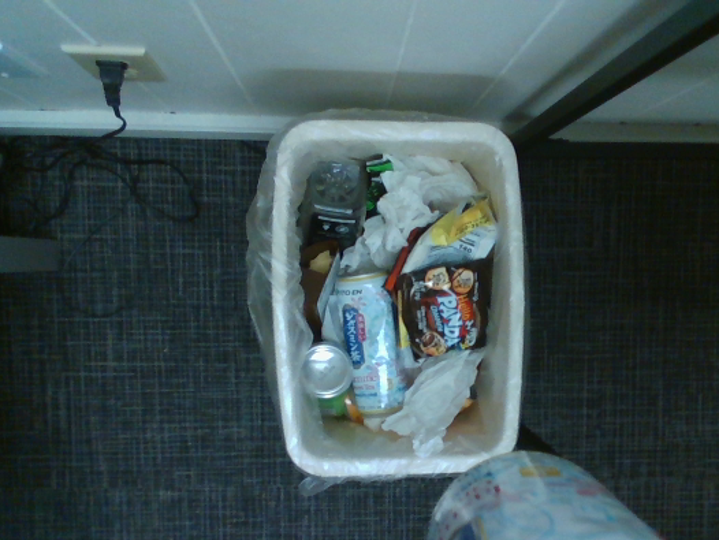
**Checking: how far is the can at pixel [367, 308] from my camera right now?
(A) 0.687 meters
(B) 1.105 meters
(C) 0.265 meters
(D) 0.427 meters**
A

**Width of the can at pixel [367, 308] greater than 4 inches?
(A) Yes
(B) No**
B

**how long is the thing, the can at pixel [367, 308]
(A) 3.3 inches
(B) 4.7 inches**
B

